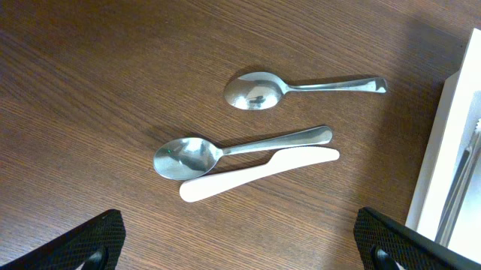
- am I lined up on the spoon @ (254,92) to within 2.7cm
- Yep
- how far do the fingers have to go forward to get to the spoon @ (254,92)
Roughly is fine.
- 19cm
